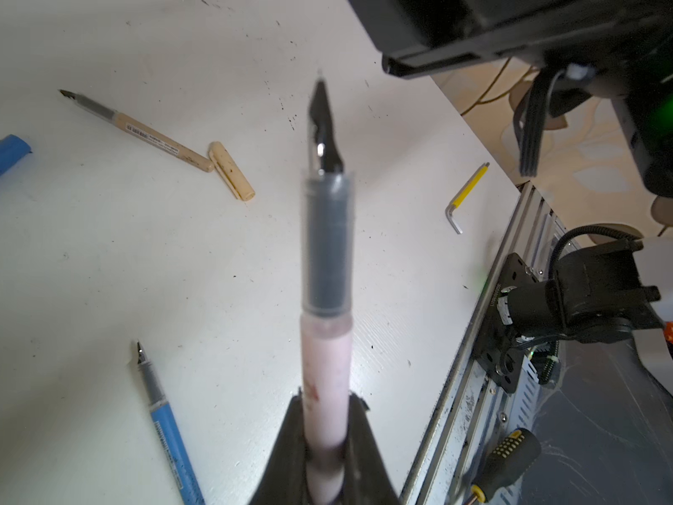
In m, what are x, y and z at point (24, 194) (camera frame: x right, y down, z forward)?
(-0.220, -0.038, 0.188)

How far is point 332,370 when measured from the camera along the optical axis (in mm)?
64

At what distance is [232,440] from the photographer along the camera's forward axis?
0.674 ft

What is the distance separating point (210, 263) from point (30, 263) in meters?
0.113

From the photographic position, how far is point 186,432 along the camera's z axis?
0.634ft

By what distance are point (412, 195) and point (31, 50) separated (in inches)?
15.81

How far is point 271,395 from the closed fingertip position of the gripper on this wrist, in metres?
0.154

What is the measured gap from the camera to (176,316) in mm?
211

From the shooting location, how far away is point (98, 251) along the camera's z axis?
199 mm

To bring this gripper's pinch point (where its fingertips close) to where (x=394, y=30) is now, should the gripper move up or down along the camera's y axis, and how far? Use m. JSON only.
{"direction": "up", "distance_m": 0.112}

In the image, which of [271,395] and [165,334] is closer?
[165,334]

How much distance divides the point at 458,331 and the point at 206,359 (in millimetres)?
289

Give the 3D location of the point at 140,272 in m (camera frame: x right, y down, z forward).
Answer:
(-0.150, 0.014, 0.208)

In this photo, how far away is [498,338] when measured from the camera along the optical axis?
36.9 cm

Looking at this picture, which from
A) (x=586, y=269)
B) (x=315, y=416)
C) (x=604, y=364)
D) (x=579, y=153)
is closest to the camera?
(x=315, y=416)

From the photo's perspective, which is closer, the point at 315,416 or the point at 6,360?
the point at 315,416

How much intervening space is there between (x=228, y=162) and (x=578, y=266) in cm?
37.8

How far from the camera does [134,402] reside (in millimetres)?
185

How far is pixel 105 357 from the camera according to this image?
184 mm

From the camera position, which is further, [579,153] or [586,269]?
[579,153]

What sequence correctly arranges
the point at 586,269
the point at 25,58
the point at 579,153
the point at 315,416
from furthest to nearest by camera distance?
the point at 579,153
the point at 586,269
the point at 25,58
the point at 315,416

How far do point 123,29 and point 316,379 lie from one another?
361 mm

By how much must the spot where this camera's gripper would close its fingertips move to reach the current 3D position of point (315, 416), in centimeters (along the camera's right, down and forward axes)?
(-0.1, -1.4, -2.6)

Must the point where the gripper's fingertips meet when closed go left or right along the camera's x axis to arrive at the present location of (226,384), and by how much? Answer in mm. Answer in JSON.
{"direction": "left", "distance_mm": 81}

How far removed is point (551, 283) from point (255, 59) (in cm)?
44.0

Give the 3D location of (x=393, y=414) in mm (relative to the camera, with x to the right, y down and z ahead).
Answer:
(54, 147, 276)

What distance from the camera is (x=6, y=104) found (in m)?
0.198
